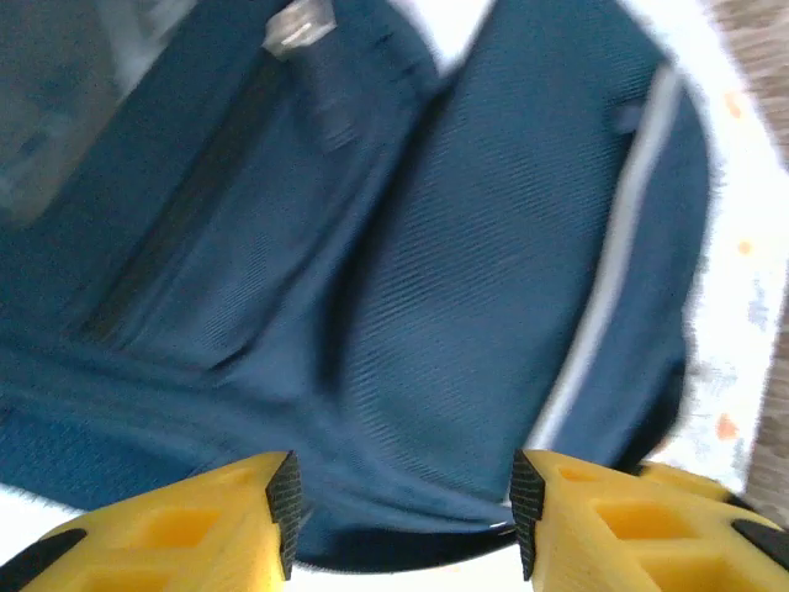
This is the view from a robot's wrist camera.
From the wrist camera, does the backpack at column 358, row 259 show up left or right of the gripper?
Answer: left
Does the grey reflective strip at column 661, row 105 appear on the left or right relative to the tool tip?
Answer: right
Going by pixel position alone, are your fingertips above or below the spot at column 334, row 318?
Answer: below
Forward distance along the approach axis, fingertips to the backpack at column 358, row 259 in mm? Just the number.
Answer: 79
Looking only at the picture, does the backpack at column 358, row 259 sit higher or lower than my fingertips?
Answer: higher
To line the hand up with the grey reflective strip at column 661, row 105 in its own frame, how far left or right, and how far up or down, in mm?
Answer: 128 right / 54 up
